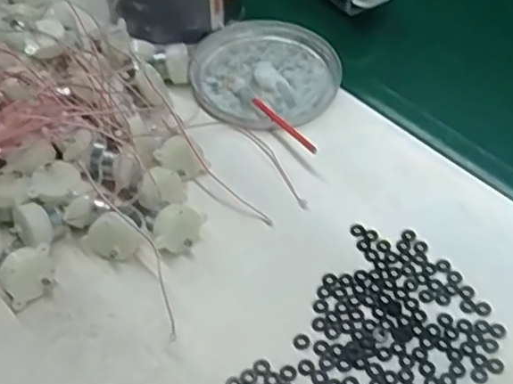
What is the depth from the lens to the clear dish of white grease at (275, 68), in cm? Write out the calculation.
Opposite edges: (189, 75), (341, 75)
Physical size across the line of sight ≈ 13.6 cm
Size in the image = 341 − 189 = 152 px
Focal length ≈ 590 px
Depth = focal length × physical size / size in the image = 590 × 13.6 / 152 = 52.8 cm
